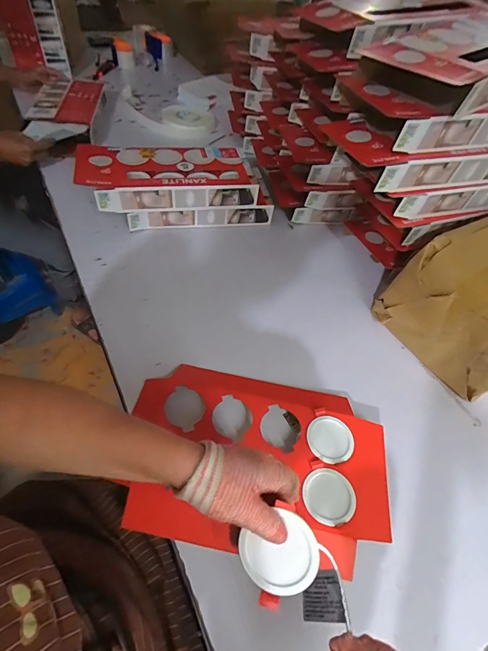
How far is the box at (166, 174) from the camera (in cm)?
79.3
